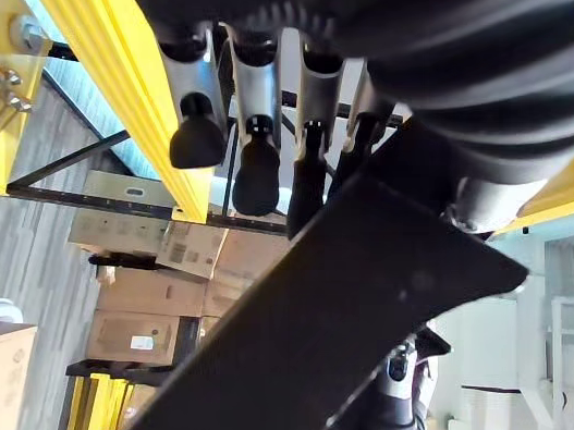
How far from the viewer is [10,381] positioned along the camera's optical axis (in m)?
0.479

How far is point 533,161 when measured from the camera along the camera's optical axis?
0.082 metres

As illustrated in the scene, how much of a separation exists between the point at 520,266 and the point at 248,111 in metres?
0.115

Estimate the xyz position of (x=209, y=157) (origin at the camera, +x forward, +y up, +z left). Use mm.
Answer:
(135, 23, 30)

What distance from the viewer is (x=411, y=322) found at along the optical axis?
10.8 cm

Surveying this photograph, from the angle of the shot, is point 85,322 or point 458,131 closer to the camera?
point 458,131

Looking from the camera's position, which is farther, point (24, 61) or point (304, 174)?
point (24, 61)

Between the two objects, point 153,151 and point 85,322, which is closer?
point 153,151

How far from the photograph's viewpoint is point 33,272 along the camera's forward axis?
3.582 feet

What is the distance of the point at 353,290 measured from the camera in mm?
116

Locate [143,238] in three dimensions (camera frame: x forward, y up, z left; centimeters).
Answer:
(133.1, -9.3, 56.2)

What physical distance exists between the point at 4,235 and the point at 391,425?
3.725 feet

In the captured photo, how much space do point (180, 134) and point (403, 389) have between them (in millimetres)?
191

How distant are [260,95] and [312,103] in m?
0.031

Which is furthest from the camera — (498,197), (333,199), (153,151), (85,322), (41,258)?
(85,322)

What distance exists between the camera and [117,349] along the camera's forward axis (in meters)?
1.599

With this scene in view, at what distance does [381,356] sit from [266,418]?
0.142 feet

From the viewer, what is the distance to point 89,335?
156.8 cm

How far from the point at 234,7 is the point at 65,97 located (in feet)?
4.104

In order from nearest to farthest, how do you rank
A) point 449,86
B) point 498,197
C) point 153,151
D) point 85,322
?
point 449,86 < point 498,197 < point 153,151 < point 85,322

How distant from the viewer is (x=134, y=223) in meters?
1.327

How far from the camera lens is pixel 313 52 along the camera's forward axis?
0.454 feet

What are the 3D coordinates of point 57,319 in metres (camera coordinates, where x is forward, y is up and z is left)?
(1.274, -0.394, 0.865)
